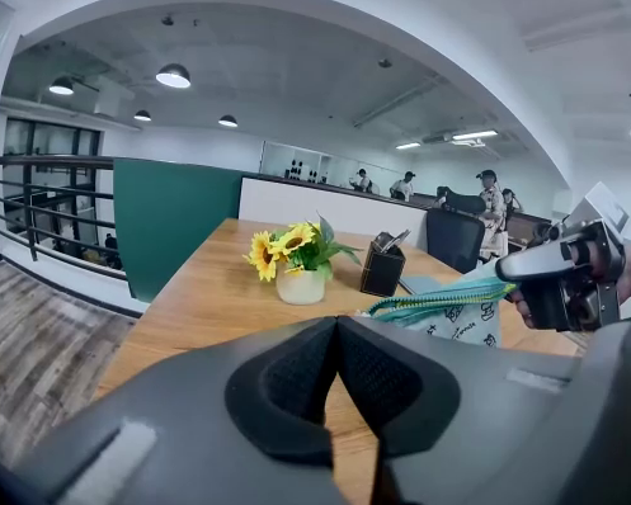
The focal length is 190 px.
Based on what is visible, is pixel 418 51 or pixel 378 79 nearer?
pixel 418 51

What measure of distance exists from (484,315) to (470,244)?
1.336 meters

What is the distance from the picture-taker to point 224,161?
451.6 centimetres

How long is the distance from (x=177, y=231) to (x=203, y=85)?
4483 millimetres

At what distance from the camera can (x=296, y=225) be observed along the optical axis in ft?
1.309

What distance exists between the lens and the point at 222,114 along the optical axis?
381.6 centimetres

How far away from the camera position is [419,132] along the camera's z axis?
407.9cm

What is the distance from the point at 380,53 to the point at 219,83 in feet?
11.115

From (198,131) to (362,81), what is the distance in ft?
13.444

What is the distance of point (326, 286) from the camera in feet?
1.603

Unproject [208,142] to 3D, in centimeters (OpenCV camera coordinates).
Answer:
(-283.9, -271.7, 418.7)

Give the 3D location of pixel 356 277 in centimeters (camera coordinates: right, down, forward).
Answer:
(11.8, 7.5, 55.8)

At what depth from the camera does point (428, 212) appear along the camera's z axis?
3.507 feet

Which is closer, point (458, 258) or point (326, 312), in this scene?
point (326, 312)

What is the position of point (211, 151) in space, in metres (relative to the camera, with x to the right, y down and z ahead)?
(-2.777, -2.511, 4.300)

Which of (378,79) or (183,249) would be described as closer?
(183,249)

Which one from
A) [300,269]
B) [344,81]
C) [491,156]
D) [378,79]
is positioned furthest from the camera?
[491,156]

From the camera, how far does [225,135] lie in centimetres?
421.6

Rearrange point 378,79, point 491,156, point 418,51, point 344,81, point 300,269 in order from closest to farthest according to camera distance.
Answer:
point 300,269
point 418,51
point 378,79
point 344,81
point 491,156

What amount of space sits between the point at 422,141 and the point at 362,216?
16.100 feet

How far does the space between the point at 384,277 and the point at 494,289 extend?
0.314 metres

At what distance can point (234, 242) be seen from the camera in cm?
63.3

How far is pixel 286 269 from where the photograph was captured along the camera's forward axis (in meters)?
0.378
